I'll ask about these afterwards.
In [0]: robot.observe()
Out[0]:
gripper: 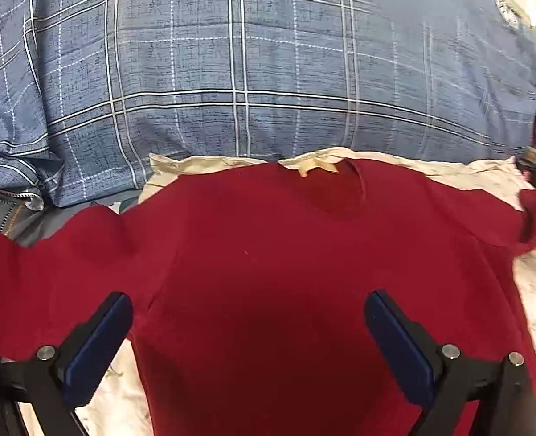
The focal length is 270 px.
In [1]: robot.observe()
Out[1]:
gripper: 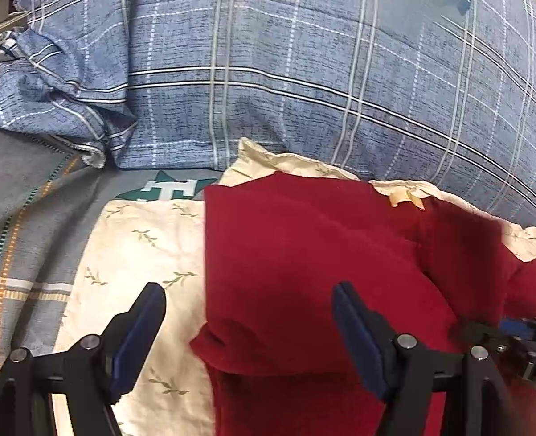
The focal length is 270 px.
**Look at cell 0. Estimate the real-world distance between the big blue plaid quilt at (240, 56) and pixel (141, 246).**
~23.8 cm

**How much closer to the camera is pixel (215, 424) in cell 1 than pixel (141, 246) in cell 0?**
8.5 cm

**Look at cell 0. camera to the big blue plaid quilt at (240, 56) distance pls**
~28.2 cm

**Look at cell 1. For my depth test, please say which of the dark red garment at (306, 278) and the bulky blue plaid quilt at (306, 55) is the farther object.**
the bulky blue plaid quilt

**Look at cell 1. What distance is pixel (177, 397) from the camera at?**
~13.3 cm

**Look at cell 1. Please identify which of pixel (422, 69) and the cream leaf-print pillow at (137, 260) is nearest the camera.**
the cream leaf-print pillow at (137, 260)

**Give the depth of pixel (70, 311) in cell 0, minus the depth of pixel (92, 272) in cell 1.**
-3.3 cm

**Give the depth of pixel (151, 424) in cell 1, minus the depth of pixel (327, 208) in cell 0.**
-15.4 cm

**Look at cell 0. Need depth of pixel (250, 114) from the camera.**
~31.0 cm

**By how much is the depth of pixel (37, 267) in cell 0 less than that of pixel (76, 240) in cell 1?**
3.5 cm

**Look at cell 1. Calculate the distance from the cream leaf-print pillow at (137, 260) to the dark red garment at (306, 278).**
~12.8 cm

